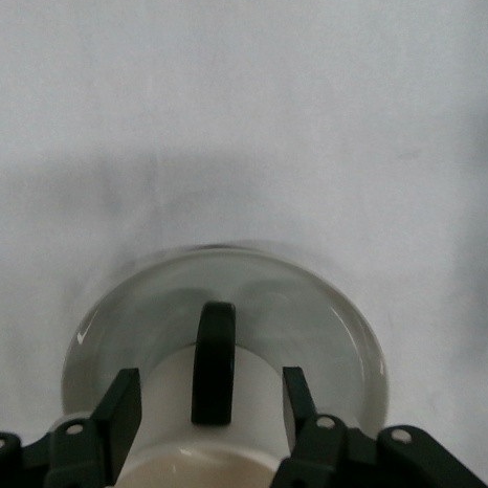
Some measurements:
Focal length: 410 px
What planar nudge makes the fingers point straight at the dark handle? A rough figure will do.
Right 1 mm and up 11 mm
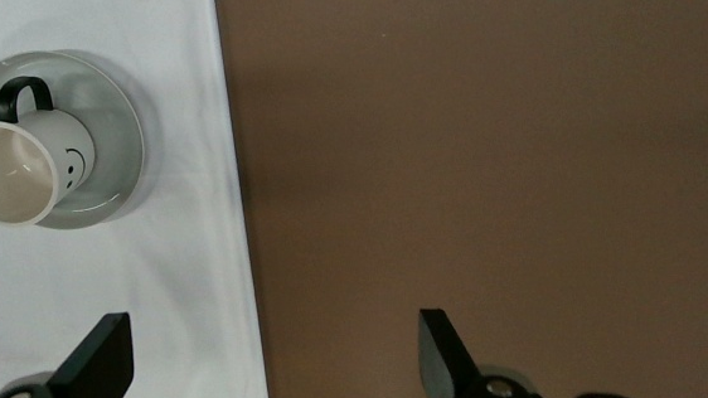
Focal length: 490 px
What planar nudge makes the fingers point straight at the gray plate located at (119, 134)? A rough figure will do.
Left 177 mm and up 29 mm
